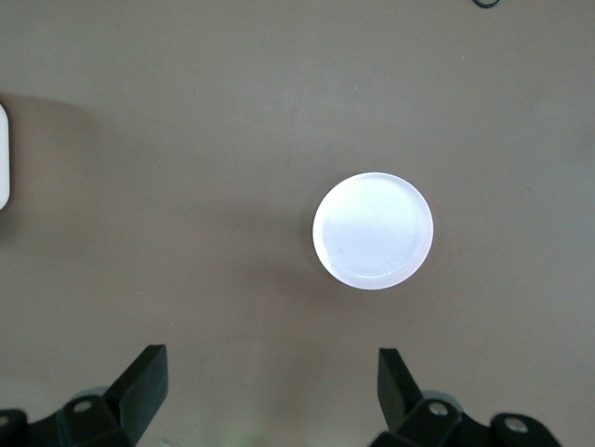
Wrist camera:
[request] Would you say the white round plate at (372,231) is less than 0.6 meters from the gripper's fingertips? (Y/N)
[reply] Y
